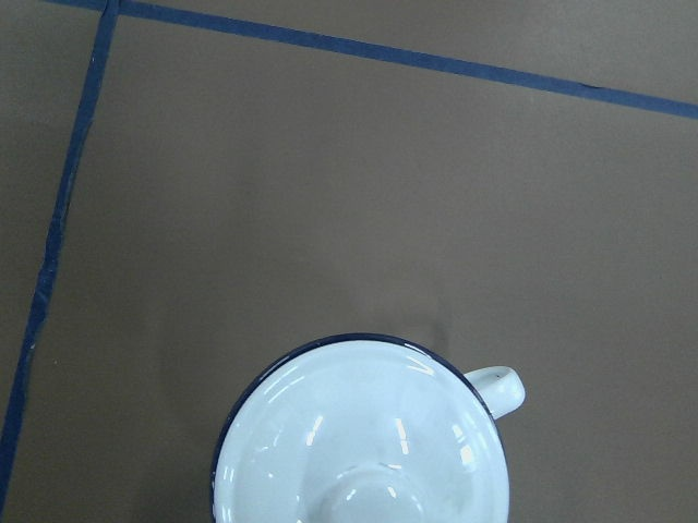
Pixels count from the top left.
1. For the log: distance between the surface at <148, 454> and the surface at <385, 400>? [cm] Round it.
Around 17 centimetres
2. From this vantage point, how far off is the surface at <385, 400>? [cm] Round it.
Around 19 centimetres
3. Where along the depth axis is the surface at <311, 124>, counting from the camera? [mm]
Around 309 millimetres
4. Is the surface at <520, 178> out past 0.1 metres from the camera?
Yep
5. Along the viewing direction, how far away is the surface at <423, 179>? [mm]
Around 309 millimetres
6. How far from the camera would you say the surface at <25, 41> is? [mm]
Around 304 millimetres
